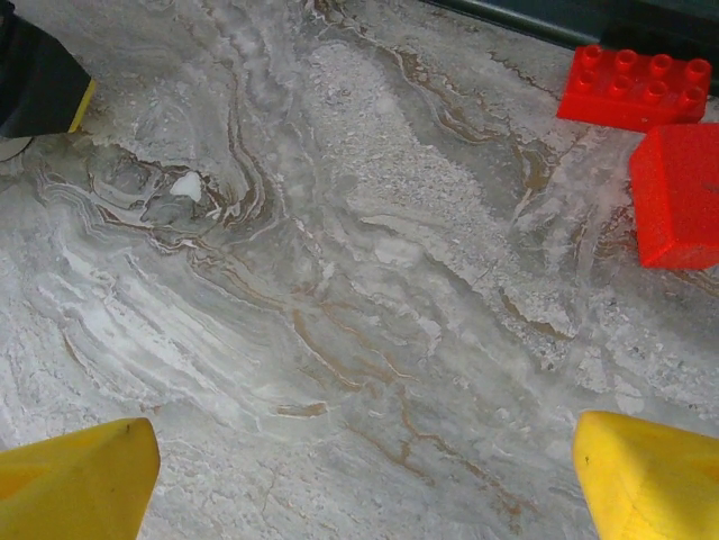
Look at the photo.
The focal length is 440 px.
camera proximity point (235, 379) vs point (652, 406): Point (652, 406).
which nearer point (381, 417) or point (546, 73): Point (381, 417).
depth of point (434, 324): 21.5 cm.
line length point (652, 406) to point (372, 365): 12.5 cm.
